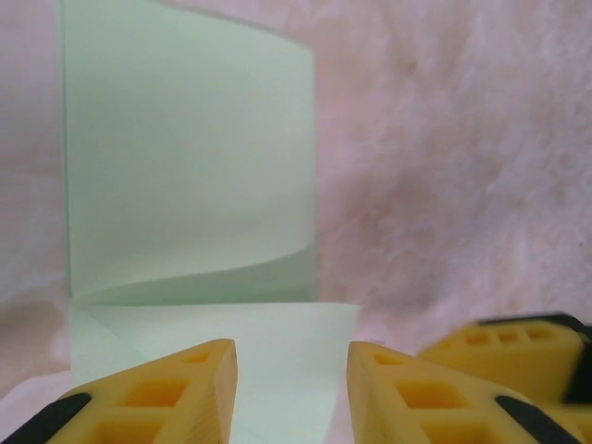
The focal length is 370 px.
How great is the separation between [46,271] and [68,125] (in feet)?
0.14

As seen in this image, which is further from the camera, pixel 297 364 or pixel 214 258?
pixel 297 364

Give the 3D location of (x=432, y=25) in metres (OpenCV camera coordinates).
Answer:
(0.082, -0.115, 0.208)

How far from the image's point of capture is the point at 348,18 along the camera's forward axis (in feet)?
0.56

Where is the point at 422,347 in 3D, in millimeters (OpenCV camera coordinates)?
(81, 75, 222)

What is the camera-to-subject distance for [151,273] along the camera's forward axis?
12.4 centimetres

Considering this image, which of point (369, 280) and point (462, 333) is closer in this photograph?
point (462, 333)

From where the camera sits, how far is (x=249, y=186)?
0.14 meters

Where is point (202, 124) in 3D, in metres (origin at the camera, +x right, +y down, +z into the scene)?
(-0.032, -0.036, 0.131)

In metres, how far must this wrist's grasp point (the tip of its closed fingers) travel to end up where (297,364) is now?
0.08

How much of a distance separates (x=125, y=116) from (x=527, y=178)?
0.31 m

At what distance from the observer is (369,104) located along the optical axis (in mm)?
182

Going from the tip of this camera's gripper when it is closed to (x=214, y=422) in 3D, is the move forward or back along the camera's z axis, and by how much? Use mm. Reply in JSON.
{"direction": "back", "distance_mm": 23}

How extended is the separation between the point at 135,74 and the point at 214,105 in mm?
28

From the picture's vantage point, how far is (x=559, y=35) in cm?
31.9

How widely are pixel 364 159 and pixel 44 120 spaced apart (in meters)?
0.13

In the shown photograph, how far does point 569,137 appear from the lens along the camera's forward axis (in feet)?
1.15

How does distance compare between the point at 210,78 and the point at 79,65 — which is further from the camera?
the point at 210,78

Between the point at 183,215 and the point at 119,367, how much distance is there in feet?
0.18

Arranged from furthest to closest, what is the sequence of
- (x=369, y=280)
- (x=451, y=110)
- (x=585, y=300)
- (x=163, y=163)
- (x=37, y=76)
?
(x=585, y=300) → (x=451, y=110) → (x=369, y=280) → (x=163, y=163) → (x=37, y=76)

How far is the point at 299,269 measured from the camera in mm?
161

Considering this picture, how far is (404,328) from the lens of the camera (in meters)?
0.21

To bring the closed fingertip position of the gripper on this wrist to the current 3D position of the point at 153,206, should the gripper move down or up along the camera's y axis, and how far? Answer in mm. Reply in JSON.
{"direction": "up", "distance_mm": 40}

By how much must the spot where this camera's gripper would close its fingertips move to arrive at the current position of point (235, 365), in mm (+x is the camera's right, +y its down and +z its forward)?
(-15, 2, -1)

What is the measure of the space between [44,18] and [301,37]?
93mm

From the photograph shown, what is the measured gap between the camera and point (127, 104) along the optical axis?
11.6cm

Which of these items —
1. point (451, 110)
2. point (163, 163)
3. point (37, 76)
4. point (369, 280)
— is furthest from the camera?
point (451, 110)
